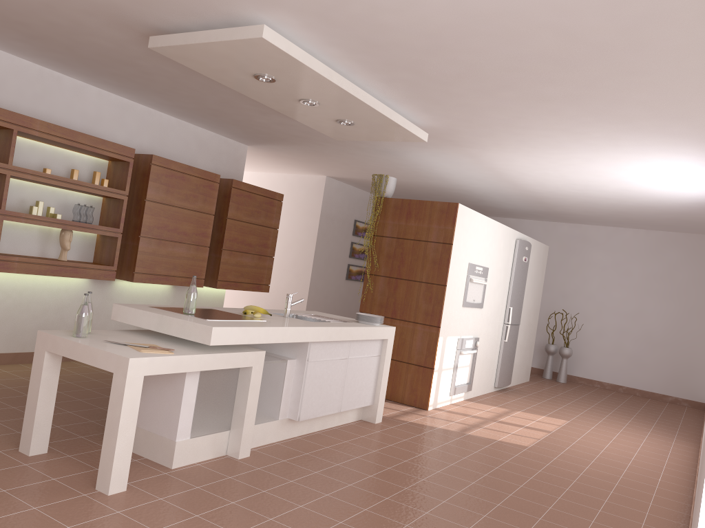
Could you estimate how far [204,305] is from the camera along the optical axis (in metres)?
6.97

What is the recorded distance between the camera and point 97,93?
5504 mm

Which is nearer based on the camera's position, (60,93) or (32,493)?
(32,493)

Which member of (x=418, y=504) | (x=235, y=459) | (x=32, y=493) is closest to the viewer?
(x=32, y=493)

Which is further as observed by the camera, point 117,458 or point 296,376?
point 296,376

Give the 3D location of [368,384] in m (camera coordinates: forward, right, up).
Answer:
(4.87, 0.13, -0.96)

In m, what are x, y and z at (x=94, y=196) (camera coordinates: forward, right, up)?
(5.53, -2.33, 0.61)

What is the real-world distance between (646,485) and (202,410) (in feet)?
10.5

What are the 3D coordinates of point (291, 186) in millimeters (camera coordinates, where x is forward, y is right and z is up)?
(9016, -900, 1144)

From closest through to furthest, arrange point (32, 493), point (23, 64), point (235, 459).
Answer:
1. point (32, 493)
2. point (235, 459)
3. point (23, 64)

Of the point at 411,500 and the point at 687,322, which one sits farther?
the point at 687,322

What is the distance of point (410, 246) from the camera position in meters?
6.03

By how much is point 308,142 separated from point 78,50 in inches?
102

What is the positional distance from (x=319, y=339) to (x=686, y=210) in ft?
17.2

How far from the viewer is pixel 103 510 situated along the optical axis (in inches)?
105

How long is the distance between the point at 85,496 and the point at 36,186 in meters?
3.17

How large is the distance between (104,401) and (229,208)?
273cm

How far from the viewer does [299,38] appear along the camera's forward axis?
355 cm

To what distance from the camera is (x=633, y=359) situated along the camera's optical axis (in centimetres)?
920

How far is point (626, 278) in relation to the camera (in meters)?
9.35

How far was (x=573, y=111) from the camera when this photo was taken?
13.6ft

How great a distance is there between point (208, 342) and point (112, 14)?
2.04 m

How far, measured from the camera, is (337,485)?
3.43 meters
